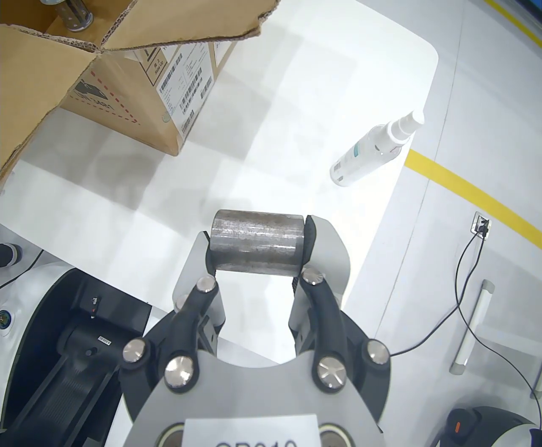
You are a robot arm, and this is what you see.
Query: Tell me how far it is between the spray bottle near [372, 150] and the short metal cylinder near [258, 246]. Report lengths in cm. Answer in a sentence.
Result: distance from the spray bottle near [372, 150] to the short metal cylinder near [258, 246] is roughly 17.8 centimeters
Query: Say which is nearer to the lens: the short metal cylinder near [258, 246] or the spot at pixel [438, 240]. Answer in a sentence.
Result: In this photo, of the short metal cylinder near [258, 246] and the spot at pixel [438, 240], the one closer to the camera is the short metal cylinder near [258, 246].
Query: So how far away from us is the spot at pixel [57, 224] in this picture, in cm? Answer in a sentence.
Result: Seen from the camera, the spot at pixel [57, 224] lies at a depth of 26.4 centimeters.
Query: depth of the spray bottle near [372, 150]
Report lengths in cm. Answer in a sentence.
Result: From the viewpoint of this photo, the spray bottle near [372, 150] is 20.6 centimeters away.
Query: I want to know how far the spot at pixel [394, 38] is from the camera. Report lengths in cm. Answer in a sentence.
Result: The range from the camera to the spot at pixel [394, 38] is 31.9 centimeters.
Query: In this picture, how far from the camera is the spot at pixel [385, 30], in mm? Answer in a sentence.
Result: From the lens, the spot at pixel [385, 30] is about 319 millimeters away.
